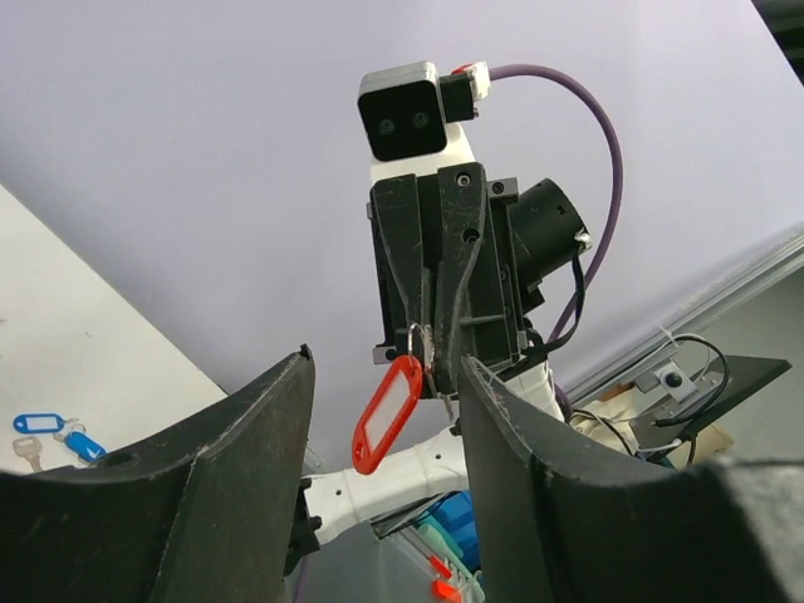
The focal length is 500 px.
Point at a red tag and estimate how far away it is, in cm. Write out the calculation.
Position in the image: (390, 408)
Edges: (355, 468), (417, 360)
Span in pixels = √((417 - 355)² + (468 - 360)²) = 125 px
True span ≈ 4.2 cm
Distance from the camera = focal length × true span / span in pixels = 500 × 4.2 / 125 = 16.8 cm
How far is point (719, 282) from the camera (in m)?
0.746
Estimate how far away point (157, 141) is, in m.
0.711
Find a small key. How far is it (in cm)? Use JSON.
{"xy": [27, 446], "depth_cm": 49.3}
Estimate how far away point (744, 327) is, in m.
3.023
